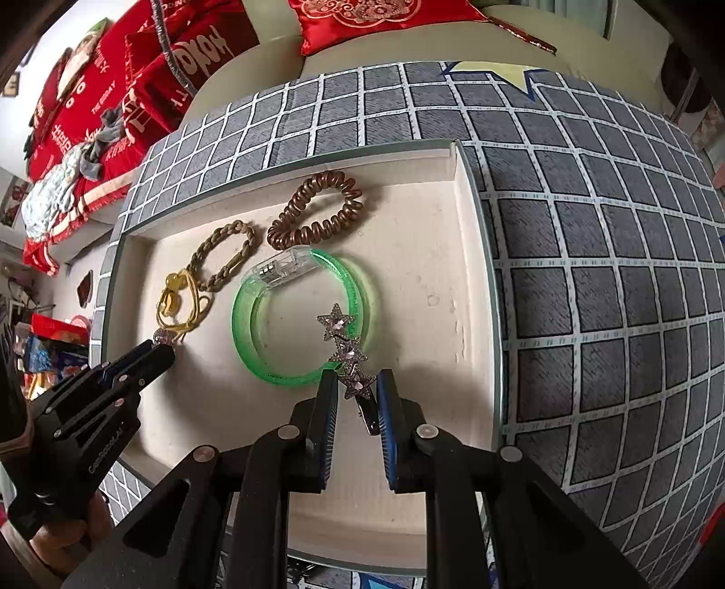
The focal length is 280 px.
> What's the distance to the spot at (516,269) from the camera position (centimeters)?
13.1 cm
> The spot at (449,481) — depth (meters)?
0.054 m
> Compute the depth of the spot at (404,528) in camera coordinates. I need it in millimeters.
118 mm
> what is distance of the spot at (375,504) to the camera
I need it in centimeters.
12.5 cm
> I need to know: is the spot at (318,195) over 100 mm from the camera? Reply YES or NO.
YES
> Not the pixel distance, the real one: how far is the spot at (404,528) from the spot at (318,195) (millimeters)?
208 mm
